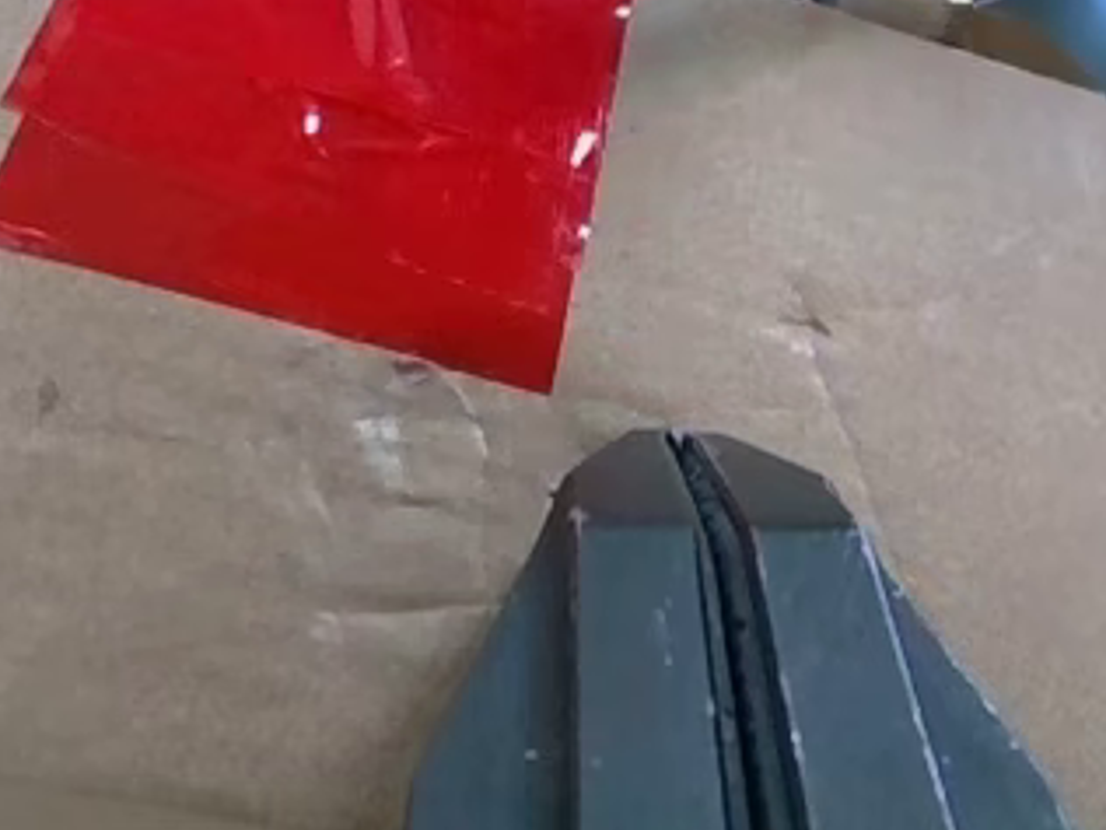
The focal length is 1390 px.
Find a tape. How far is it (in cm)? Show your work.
Location: (323, 85)
Edges: (50, 10), (600, 161)
Apparent size = sqrt((600 - 50)**2 + (161 - 10)**2) = 570 px
Actual size ~ 4.8 cm
Depth = focal length * actual size / apparent size = 1390 * 4.8 / 570 = 11.7 cm
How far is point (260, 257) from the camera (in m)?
0.104
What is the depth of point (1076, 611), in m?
0.116
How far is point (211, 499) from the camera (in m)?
0.096
